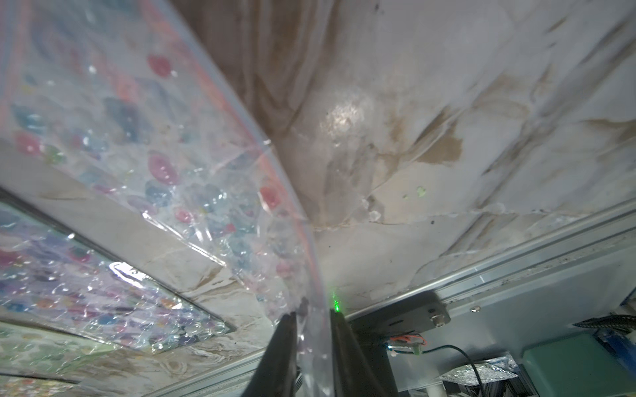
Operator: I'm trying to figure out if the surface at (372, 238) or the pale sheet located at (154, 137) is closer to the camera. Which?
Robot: The pale sheet located at (154, 137)
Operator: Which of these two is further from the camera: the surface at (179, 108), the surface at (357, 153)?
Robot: The surface at (357, 153)
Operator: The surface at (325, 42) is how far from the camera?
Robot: 7.1 centimeters
